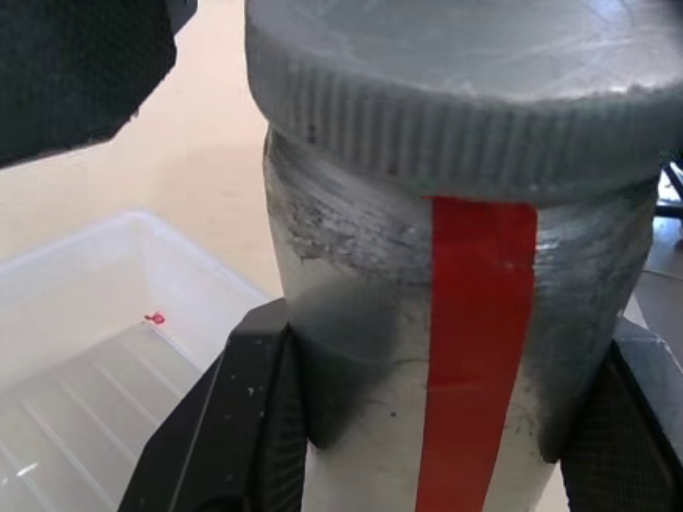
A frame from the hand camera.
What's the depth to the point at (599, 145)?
Roughly 5 centimetres.
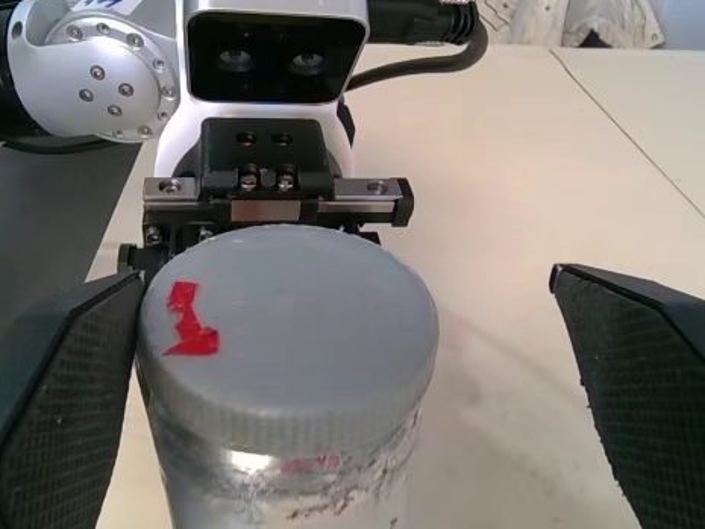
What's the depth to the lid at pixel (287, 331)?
Roughly 9 centimetres.
